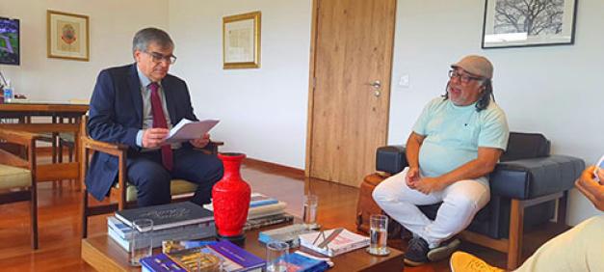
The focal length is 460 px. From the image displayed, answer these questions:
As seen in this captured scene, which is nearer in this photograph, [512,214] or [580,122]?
[512,214]

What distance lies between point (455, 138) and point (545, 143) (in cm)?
74

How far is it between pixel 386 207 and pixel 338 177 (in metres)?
1.88

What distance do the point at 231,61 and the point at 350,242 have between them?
422 centimetres

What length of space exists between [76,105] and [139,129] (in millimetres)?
1525

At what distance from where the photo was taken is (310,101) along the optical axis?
14.7 ft

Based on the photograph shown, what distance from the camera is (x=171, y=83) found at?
2404mm

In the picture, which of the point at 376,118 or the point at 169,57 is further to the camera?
the point at 376,118

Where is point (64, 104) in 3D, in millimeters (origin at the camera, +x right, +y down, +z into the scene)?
(-1741, -229, 3381)

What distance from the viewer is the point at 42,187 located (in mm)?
3668

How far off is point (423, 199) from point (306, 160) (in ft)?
7.55

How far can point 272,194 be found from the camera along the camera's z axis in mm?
3736

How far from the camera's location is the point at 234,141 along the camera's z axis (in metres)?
5.52

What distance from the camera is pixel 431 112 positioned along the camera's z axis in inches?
98.7

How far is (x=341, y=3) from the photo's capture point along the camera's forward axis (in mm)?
4129

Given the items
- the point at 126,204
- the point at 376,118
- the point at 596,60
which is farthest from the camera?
the point at 376,118

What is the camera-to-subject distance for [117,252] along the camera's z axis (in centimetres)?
138

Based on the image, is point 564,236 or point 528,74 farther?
point 528,74

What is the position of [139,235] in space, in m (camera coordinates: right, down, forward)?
(-0.49, 0.30, 1.39)

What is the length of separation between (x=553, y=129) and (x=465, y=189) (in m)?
1.19

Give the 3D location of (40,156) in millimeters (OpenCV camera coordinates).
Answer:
(-2862, 227, 5066)

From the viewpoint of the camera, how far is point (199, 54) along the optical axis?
19.5 feet

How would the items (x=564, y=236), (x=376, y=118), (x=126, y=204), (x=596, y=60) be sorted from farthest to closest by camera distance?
(x=376, y=118), (x=596, y=60), (x=126, y=204), (x=564, y=236)
